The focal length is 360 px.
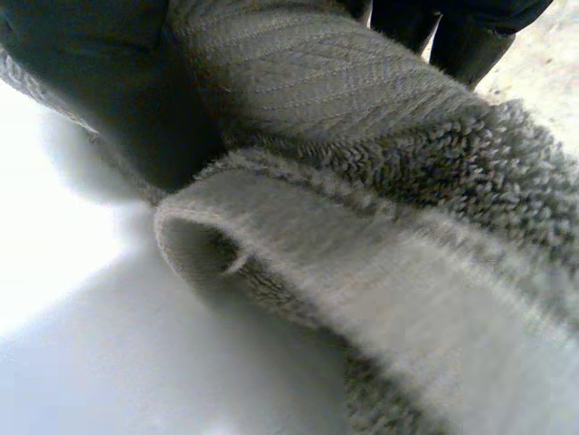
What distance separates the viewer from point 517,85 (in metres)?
0.503

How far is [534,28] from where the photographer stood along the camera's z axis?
1.560ft

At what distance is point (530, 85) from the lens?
1.624 ft

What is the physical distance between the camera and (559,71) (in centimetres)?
47.4

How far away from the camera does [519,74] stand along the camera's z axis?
0.498 meters

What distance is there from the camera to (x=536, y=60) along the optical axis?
0.484m

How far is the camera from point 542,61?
0.480 metres
